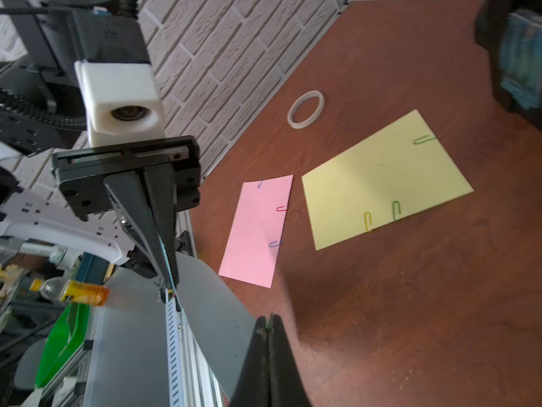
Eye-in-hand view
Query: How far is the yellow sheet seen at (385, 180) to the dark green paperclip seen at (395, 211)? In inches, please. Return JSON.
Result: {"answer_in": 1.9}
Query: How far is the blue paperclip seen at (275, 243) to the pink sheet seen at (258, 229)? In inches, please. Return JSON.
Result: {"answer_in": 2.3}
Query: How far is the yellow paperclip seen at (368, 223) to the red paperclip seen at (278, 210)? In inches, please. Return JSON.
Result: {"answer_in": 7.0}
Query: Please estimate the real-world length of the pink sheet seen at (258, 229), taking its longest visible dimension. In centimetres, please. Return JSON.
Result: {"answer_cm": 20.9}
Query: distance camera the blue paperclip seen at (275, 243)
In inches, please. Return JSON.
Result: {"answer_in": 16.8}
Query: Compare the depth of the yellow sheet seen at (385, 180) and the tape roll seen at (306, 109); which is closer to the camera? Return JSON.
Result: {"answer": "yellow sheet"}
